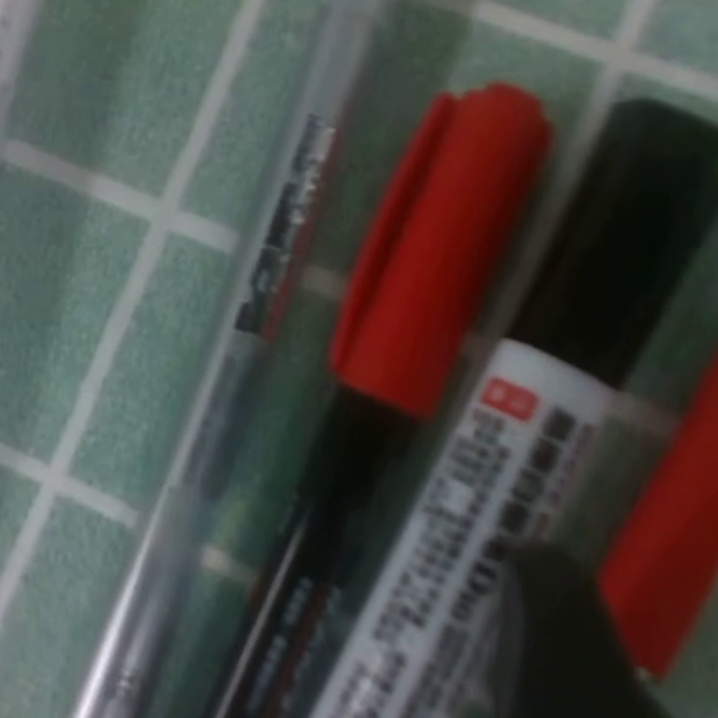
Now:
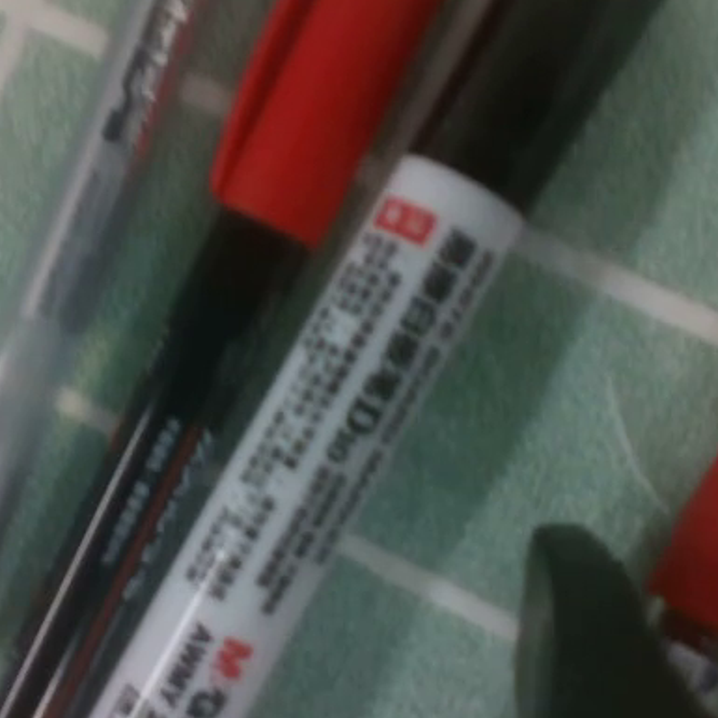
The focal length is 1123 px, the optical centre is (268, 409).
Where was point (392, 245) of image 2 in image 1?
[499, 421]
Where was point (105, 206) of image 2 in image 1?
[238, 382]
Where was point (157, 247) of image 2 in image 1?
[284, 415]
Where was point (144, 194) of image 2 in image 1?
[271, 370]
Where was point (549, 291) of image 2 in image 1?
[642, 448]
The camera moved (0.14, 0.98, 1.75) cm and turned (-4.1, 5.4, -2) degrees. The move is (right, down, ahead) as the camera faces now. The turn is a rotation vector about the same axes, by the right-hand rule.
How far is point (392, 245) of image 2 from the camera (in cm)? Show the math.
In image 1: (499, 421)
Lens distortion: small
Without the rotation = (499, 421) rotated by (4.1, -5.4, 2) degrees = (392, 347)
Parallax in y = 347 - 245 = 102 px
Pixels from centre = 347 - 409 = -62 px
Depth = (focal length · move down - pixels from centre · move ahead) / parallax = (1123 · 0.98 - (-62) · 1.75) / 102 = (1100.54 - (-108.5)) / 102 = 1209.04 / 102 = 11.9 cm
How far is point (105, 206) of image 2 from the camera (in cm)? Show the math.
In image 1: (238, 382)
Lens distortion: small
Without the rotation = (238, 382) rotated by (4.1, -5.4, 2) degrees = (134, 298)
Parallax in y = 298 - 206 = 92 px
Pixels from centre = 298 - 409 = -111 px
Depth = (focal length · move down - pixels from centre · move ahead) / parallax = (1123 · 0.98 - (-111) · 1.75) / 92 = (1100.54 - (-194.25)) / 92 = 1294.79 / 92 = 14.1 cm
